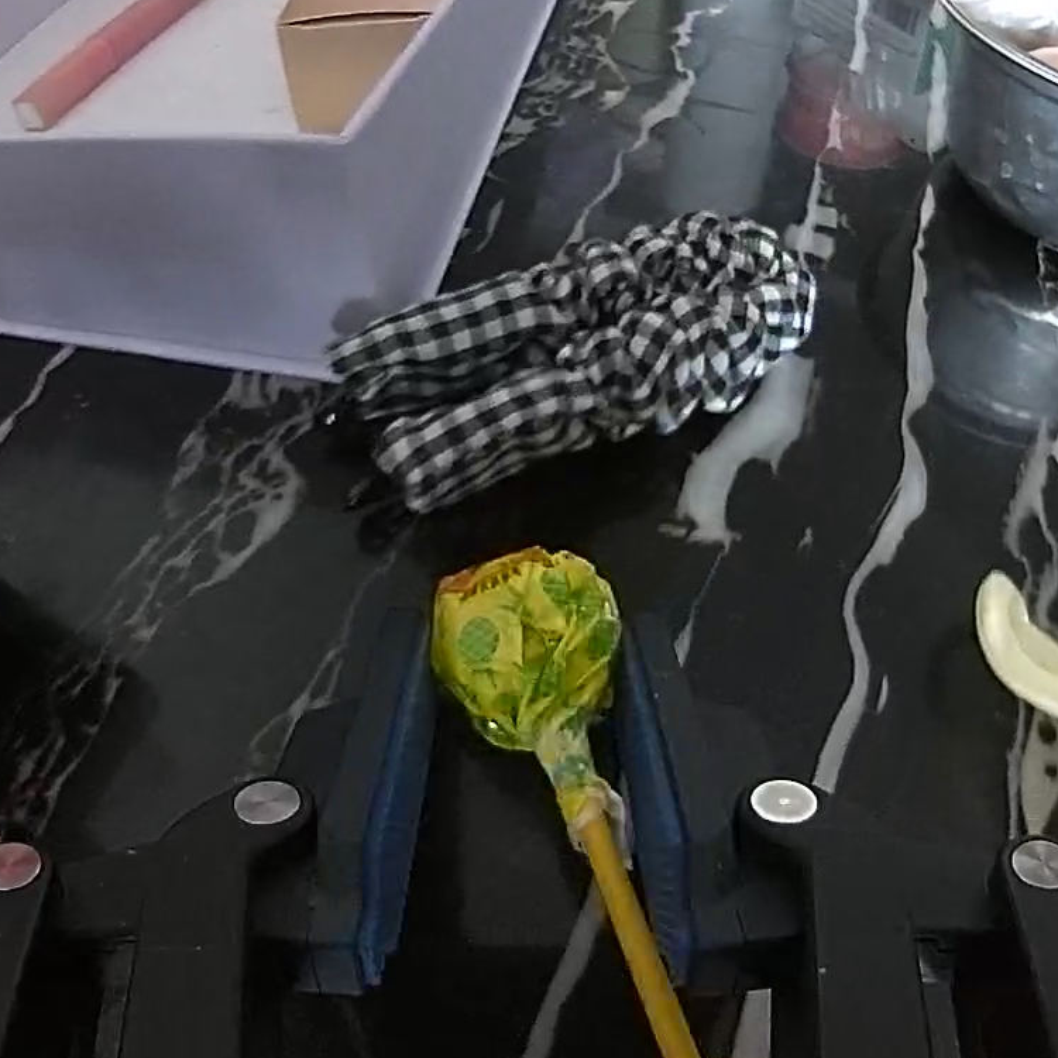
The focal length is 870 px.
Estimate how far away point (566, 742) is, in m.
0.11
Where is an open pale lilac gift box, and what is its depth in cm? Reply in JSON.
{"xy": [51, 248], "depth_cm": 16.1}
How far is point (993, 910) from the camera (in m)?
0.06
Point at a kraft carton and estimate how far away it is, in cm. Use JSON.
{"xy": [368, 9], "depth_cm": 19.6}
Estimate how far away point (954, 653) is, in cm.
13.3
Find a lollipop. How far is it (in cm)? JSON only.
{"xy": [531, 636], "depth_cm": 10.8}
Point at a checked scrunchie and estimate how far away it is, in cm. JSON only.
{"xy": [587, 347], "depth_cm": 14.8}
